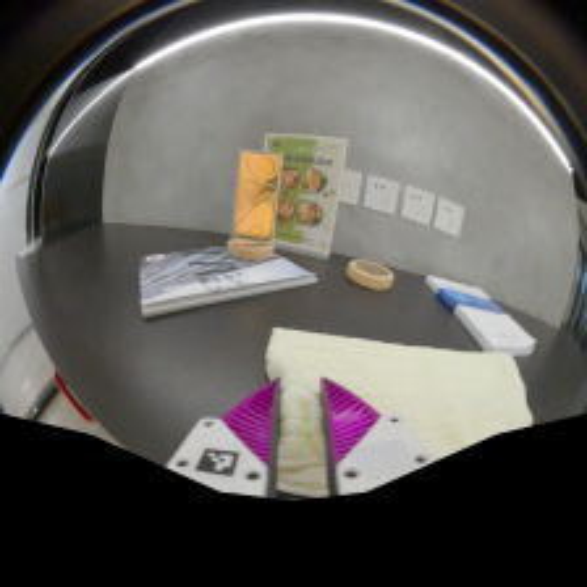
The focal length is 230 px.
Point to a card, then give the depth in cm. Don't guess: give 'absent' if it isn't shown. (310,189), 52.2 centimeters
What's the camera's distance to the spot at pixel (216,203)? 64.5 centimeters.
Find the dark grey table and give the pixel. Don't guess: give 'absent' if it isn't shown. (158,341)
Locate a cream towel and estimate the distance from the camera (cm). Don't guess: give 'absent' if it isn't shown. (420,381), 20.2 centimeters
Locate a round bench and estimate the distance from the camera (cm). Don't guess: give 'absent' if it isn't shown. absent
